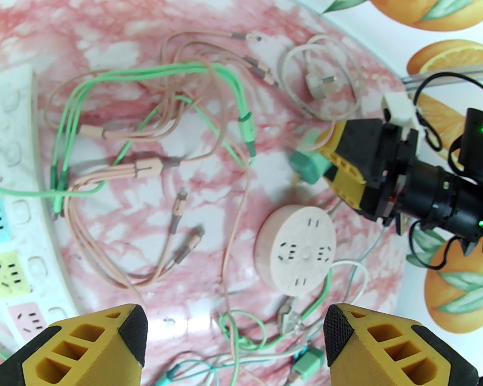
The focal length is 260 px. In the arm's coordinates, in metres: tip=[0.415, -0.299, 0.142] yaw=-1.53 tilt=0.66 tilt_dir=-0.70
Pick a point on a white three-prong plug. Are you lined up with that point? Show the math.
White three-prong plug: at (319, 83)
Spot straight below the gripper: (148, 246)
Gap right in the picture ~ 0.209 m
Gap up in the picture ~ 0.193 m
Picture right, in the arm's axes = (cos(yaw), sin(yaw)) = (cos(-1.53), sin(-1.53)) = (0.041, -0.999)
Picture up, in the arm's axes = (-sin(yaw), cos(yaw)) = (0.999, 0.041)
Move = gap right * picture right + gap up * picture up = 0.209 * (0.041, -0.999) + 0.193 * (0.999, 0.041) = (0.201, -0.201) m
Goal = tip + move = (0.415, -0.299) + (0.201, -0.201) = (0.616, -0.500) m
Length of the move = sqrt(0.201**2 + (-0.201)**2) = 0.284 m
Lined up (within 0.02 m)? 0.284 >= 0.02, so no
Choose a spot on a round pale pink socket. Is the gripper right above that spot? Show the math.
Round pale pink socket: at (296, 253)
Spot straight below the gripper: (148, 246)
Gap right in the picture ~ 0.142 m
Gap up in the picture ~ -0.015 m
Picture right, in the arm's axes = (cos(yaw), sin(yaw)) = (cos(-1.53), sin(-1.53)) = (0.041, -0.999)
Picture up, in the arm's axes = (-sin(yaw), cos(yaw)) = (0.999, 0.041)
Move = gap right * picture right + gap up * picture up = 0.142 * (0.041, -0.999) + (-0.015) * (0.999, 0.041) = (-0.009, -0.142) m
Goal = tip + move = (0.415, -0.299) + (-0.009, -0.142) = (0.406, -0.441) m
Length of the move = sqrt((-0.009)**2 + (-0.142)**2) = 0.142 m
Lined up (within 0.02 m)? 0.142 >= 0.02, so no
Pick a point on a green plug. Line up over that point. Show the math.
Green plug: at (307, 165)
Spot straight below the gripper: (148, 246)
Gap right in the picture ~ 0.155 m
Gap up in the picture ~ 0.076 m
Picture right, in the arm's axes = (cos(yaw), sin(yaw)) = (cos(-1.53), sin(-1.53)) = (0.041, -0.999)
Picture up, in the arm's axes = (-sin(yaw), cos(yaw)) = (0.999, 0.041)
Move = gap right * picture right + gap up * picture up = 0.155 * (0.041, -0.999) + 0.076 * (0.999, 0.041) = (0.082, -0.152) m
Goal = tip + move = (0.415, -0.299) + (0.082, -0.152) = (0.497, -0.451) m
Length of the move = sqrt(0.082**2 + (-0.152)**2) = 0.173 m
Lined up before moving (within 0.02 m)? 0.173 >= 0.02, so no
